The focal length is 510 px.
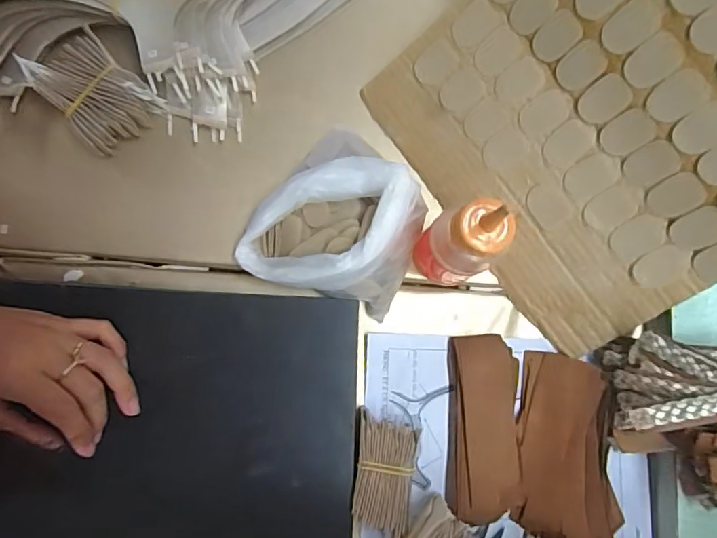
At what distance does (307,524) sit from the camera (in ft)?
1.198

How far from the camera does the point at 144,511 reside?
13.68 inches

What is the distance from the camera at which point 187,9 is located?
387 millimetres

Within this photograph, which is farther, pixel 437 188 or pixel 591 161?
pixel 437 188

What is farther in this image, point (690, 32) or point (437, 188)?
point (437, 188)

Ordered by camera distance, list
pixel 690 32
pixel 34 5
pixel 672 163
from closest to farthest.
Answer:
pixel 690 32
pixel 672 163
pixel 34 5

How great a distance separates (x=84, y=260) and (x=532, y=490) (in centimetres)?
39.1

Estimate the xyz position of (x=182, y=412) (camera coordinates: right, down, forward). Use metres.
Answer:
(-0.130, 0.106, 0.374)

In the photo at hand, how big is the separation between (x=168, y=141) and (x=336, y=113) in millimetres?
144

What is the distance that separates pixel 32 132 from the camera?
41.2 centimetres

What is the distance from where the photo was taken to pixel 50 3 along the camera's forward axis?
393 millimetres

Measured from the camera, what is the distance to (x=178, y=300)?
385mm

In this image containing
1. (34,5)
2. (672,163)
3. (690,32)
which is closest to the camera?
(690,32)

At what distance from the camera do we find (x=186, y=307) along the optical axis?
0.385 meters

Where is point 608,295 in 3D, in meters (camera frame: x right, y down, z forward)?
(0.189, 0.020, 0.392)

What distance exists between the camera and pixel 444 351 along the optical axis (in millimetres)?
410

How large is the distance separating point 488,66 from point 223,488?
37.0cm

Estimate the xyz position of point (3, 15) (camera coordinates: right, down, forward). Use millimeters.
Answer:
(-277, -198, 391)

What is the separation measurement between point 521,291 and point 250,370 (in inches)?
8.83

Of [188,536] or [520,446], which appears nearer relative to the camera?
[188,536]

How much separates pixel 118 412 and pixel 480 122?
346mm

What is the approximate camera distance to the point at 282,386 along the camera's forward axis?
38.9 cm

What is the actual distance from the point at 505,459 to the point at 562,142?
24.0 cm
